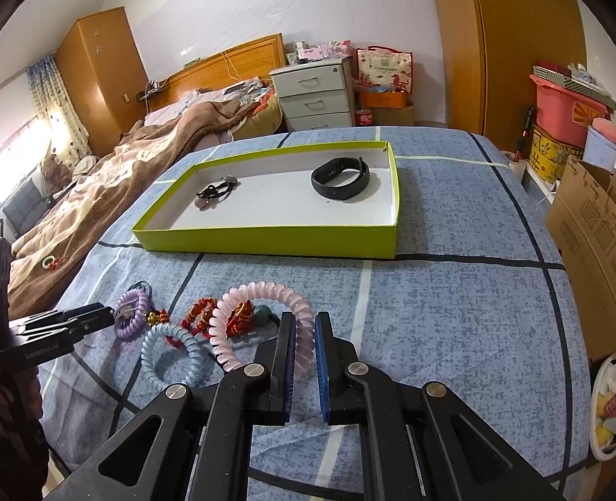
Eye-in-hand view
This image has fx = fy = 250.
Camera distance of the spot at pixel x=430, y=240?
A. 18.6 cm B. 38.1 cm C. 160.1 cm D. 78.1 cm
=> A
Quick one: depth of the spot at pixel x=490, y=275?
A. 9.0 cm B. 5.5 cm C. 15.0 cm D. 24.9 cm
=> C
What's the as-the-crow-flies distance from the spot at pixel x=119, y=256 to the green-walled tray seen at x=272, y=240?
A. 23.6 cm B. 37.1 cm
=> A
